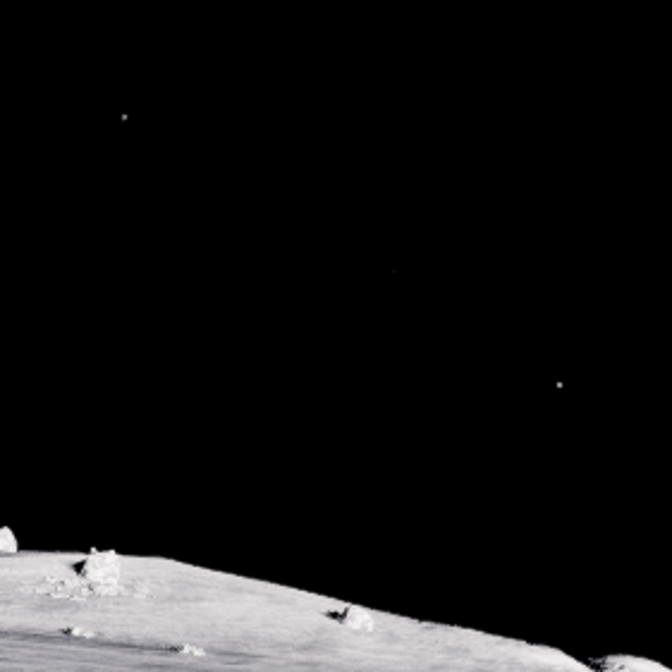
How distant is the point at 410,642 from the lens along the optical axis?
69.1 m

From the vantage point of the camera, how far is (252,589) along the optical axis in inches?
2978

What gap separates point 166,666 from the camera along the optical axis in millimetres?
25534

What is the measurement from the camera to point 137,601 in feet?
196

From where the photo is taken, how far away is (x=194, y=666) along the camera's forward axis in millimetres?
28266

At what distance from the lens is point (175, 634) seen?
49702mm

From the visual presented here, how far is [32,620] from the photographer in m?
45.7

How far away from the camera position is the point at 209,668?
27715 mm

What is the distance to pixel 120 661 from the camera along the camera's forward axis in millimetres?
24725

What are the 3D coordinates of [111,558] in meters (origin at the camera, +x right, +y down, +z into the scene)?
(-20.52, 20.98, 66.74)
